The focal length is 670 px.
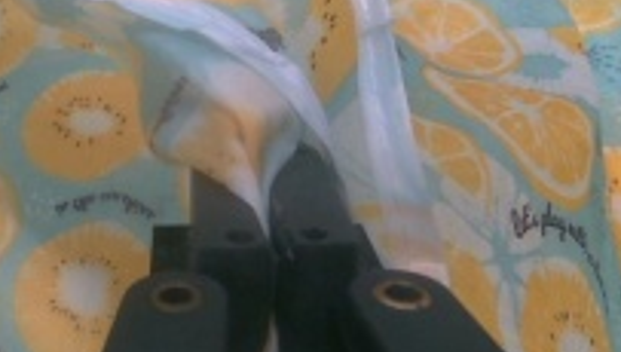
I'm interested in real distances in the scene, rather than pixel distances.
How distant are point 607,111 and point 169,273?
19.1cm

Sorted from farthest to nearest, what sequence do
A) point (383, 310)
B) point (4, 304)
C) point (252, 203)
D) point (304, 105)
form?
point (4, 304) → point (304, 105) → point (252, 203) → point (383, 310)

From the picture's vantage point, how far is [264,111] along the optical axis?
0.111 meters

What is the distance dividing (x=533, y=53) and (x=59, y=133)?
16.3 cm

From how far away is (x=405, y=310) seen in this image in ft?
0.236

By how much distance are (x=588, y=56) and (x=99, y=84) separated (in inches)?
6.51

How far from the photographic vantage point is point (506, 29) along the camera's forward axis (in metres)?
0.244

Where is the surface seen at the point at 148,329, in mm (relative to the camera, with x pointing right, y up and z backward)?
(-16, -15, -65)

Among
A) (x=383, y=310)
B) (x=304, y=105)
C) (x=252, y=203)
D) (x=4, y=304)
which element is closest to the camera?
(x=383, y=310)

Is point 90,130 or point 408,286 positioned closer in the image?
point 408,286

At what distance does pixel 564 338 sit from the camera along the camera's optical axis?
0.631 ft

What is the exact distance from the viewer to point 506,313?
0.193 metres

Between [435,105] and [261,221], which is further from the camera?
[435,105]

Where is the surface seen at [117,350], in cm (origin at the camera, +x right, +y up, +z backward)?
(-1.8, -1.7, -6.2)

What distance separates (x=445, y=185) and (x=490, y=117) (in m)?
0.031

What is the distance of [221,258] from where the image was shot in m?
0.080

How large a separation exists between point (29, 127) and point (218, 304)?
173mm

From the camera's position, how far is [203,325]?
6.7cm

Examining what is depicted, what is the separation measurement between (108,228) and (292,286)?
135mm

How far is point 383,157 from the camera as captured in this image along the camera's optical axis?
11.8 centimetres

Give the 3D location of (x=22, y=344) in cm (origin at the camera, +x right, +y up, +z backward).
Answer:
(-8.3, -4.9, -18.3)

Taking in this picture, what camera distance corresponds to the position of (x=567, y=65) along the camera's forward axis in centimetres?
23.7

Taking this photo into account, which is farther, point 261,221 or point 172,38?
point 172,38
